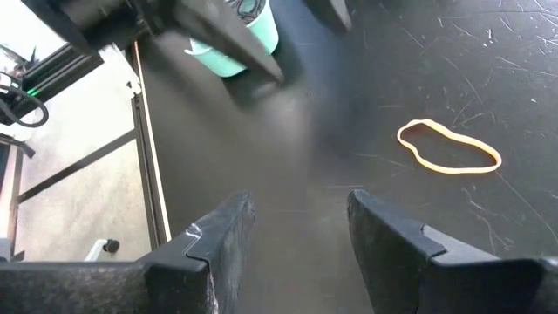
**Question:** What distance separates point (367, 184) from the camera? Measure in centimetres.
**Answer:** about 24.3 centimetres

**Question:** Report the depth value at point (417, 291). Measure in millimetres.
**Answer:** about 64 millimetres

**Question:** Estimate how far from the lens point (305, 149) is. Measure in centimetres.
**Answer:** about 27.6 centimetres

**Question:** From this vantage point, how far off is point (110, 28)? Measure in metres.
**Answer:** about 0.148 metres

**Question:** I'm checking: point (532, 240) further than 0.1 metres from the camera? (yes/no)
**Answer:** yes

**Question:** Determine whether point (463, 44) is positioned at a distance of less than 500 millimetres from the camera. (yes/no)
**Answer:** yes

